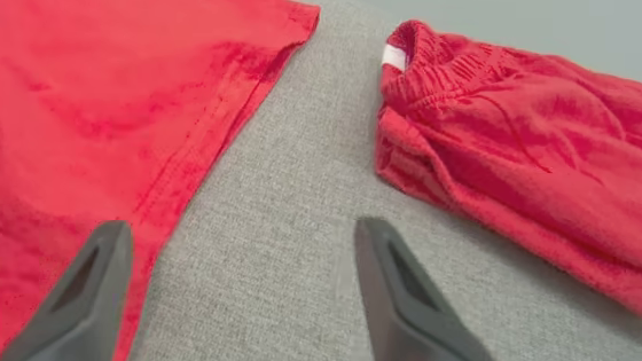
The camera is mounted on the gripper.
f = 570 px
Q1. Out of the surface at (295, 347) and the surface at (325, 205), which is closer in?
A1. The surface at (295, 347).

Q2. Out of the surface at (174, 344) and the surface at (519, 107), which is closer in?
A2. The surface at (174, 344).

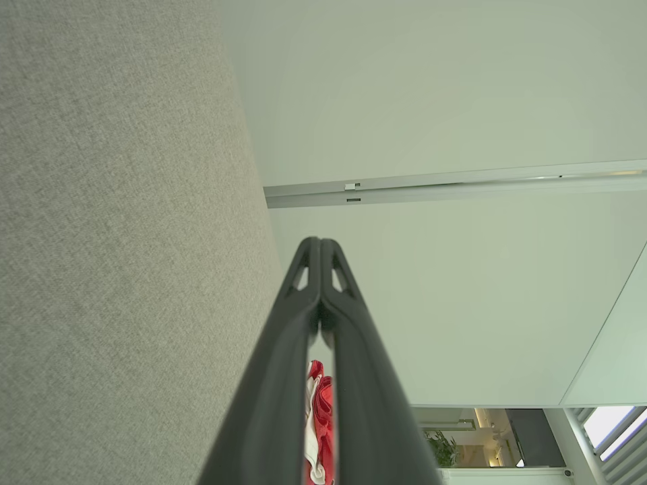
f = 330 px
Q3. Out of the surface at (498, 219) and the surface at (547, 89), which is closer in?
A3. The surface at (547, 89).

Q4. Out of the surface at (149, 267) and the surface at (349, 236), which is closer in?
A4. The surface at (149, 267).

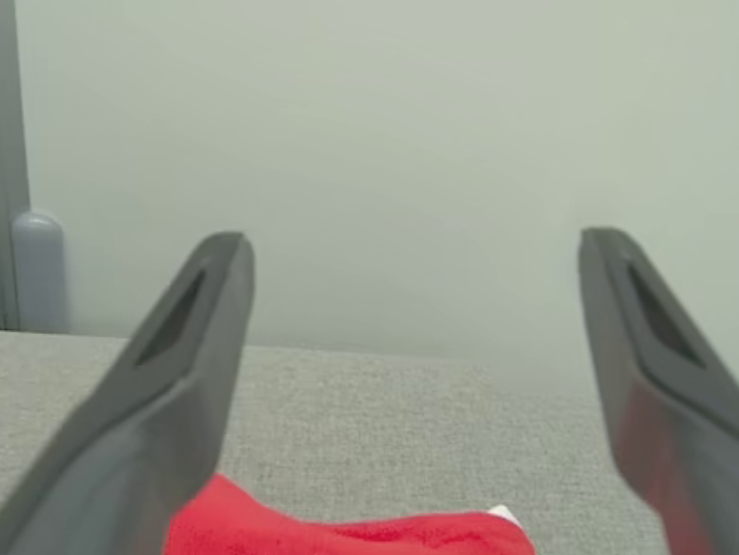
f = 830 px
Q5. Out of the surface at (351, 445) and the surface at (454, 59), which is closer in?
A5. The surface at (351, 445).

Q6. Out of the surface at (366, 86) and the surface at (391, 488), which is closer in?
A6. The surface at (391, 488).

